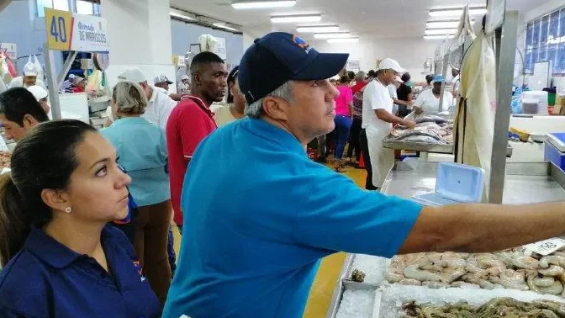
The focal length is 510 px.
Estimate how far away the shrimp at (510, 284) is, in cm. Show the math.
Endpoints: (492, 281), (526, 284)
Real size ≈ 17.0 cm
Apparent size = √((526 − 492)² + (284 − 281)²) = 34 px
Distance from the camera = focal length × real size ÷ apparent size = 510 × 17.0 ÷ 34 = 255.0 cm
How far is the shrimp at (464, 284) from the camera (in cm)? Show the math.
Endpoints: (450, 286), (482, 286)
Real size ≈ 15.9 cm
Apparent size = 482 − 450 = 32 px
Distance from the camera = focal length × real size ÷ apparent size = 510 × 15.9 ÷ 32 = 253.4 cm
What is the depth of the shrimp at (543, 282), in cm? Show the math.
Endpoints: (531, 281), (555, 281)
Real size ≈ 11.3 cm
Apparent size = 555 − 531 = 24 px
Distance from the camera = focal length × real size ÷ apparent size = 510 × 11.3 ÷ 24 = 240.1 cm
